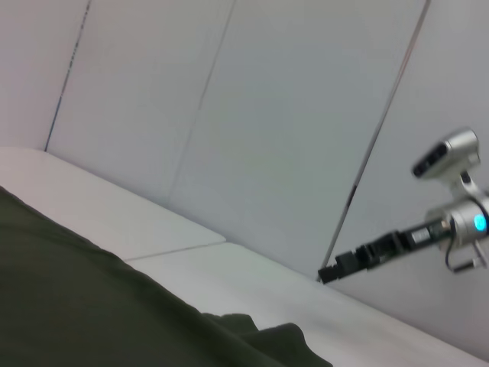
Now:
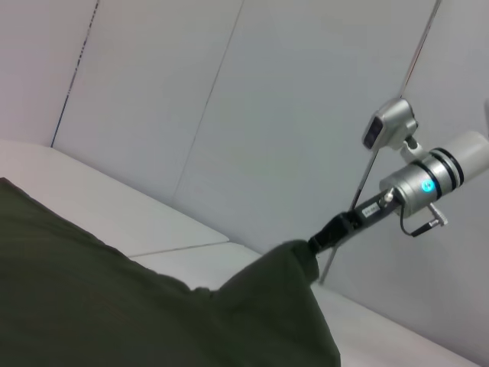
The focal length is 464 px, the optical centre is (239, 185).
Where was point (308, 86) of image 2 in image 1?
[301, 85]
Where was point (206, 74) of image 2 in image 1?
[199, 74]
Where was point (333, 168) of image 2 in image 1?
[328, 166]
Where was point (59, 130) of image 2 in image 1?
[52, 133]
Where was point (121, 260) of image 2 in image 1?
[117, 265]
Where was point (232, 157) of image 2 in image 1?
[227, 157]
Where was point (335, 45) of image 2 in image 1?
[328, 43]
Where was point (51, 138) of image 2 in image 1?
[45, 141]
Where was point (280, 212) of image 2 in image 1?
[276, 211]
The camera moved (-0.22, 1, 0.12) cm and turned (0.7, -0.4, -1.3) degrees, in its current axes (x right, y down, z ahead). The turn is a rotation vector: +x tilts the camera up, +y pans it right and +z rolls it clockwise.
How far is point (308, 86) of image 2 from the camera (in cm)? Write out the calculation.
In image 1: (301, 85)
Lens distortion: small
Corrected for the turn = (301, 85) rotated by (-0.7, 0.4, 1.3) degrees = (306, 92)
Shift in y = 92 − 86 = 6 px, too small to triangulate
Depth ≈ 86.8 cm
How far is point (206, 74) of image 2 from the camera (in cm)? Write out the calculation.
In image 1: (199, 74)
Lens distortion: small
Corrected for the turn = (199, 74) rotated by (-0.7, 0.4, 1.3) degrees = (205, 79)
Shift in y = 79 − 74 = 5 px, too small to triangulate
Depth ≈ 94.9 cm
